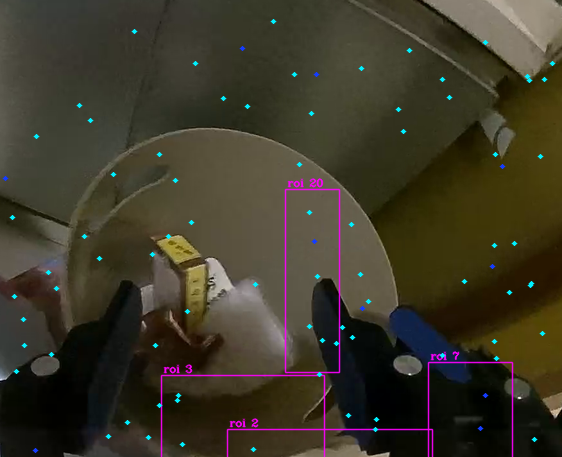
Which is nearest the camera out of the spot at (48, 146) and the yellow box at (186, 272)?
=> the yellow box at (186, 272)
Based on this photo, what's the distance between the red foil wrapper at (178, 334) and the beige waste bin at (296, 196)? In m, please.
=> 0.146 m
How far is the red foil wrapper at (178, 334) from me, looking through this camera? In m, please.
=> 0.305 m
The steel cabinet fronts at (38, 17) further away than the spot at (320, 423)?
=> yes
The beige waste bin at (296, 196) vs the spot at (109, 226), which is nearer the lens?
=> the spot at (109, 226)
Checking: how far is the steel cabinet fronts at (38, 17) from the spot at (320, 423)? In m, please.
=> 0.468 m
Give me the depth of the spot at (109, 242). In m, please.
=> 0.251 m
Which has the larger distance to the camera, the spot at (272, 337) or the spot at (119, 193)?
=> the spot at (272, 337)
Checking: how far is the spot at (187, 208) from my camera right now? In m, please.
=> 0.308 m
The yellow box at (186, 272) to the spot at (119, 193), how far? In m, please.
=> 0.084 m
